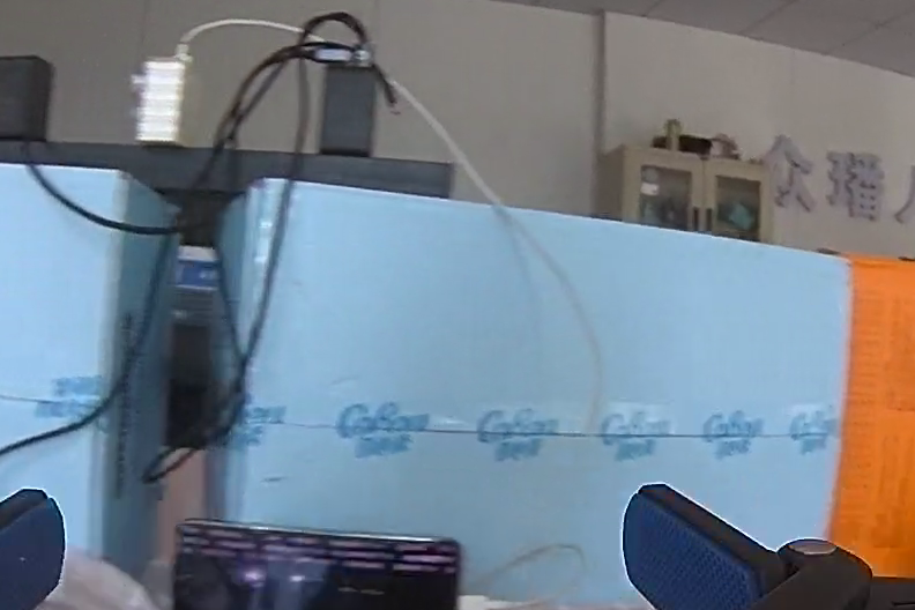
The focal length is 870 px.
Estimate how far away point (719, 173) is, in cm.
381.3
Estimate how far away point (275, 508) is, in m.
0.48
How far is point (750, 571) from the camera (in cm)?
9.1
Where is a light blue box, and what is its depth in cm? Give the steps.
Position in the image: (429, 386)
Edges: (506, 596), (558, 215)
Apparent span = sqrt((558 - 506)**2 + (596 - 215)**2) = 385 px
Physical span ~ 24.1 cm
Depth = focal length * physical span / apparent span = 870 * 24.1 / 385 = 54.5 cm
